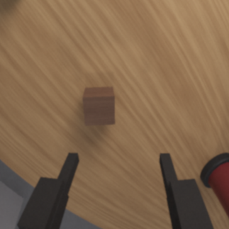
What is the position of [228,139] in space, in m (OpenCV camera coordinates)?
(0.222, 0.050, 0.301)

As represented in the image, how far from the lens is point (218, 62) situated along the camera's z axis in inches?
9.17

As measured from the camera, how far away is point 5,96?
0.233 meters

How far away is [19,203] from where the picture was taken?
1450mm

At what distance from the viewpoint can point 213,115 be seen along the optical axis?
0.273 meters

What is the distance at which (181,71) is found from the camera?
237mm

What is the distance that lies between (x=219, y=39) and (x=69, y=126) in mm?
258

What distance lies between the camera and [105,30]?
20.7 cm

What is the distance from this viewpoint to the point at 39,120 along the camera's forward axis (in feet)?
0.835

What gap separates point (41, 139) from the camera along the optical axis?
0.883ft

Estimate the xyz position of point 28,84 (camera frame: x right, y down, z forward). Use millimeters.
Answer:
(-120, -40, 230)
